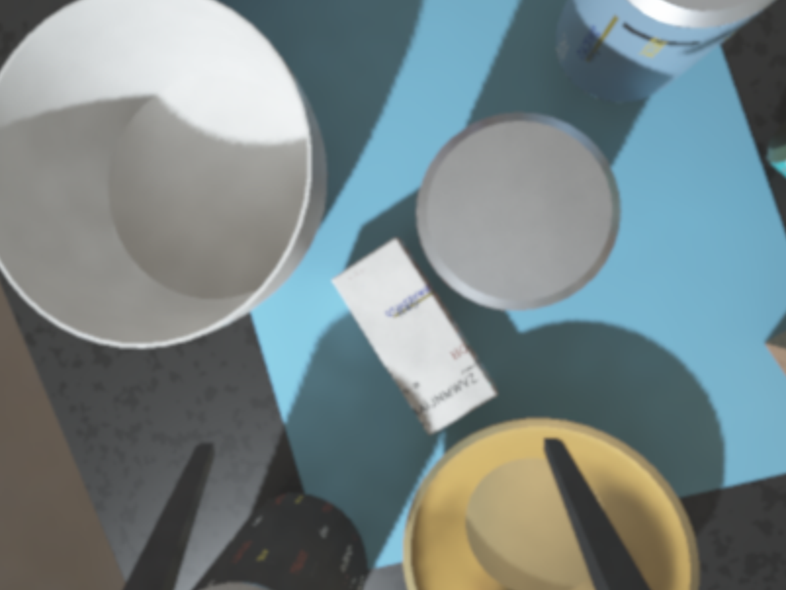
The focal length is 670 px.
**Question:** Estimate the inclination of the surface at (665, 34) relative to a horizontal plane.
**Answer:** Approximately 90°.

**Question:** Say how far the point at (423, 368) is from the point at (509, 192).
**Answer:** Approximately 4.7 inches.

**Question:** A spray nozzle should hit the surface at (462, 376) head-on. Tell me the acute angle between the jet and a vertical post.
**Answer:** Approximately 0°.

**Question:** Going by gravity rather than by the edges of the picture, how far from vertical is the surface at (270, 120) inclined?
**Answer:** Approximately 90°.

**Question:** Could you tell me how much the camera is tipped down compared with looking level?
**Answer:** Approximately 83°.

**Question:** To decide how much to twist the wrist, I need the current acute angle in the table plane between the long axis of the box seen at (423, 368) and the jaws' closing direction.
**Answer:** Approximately 59°.

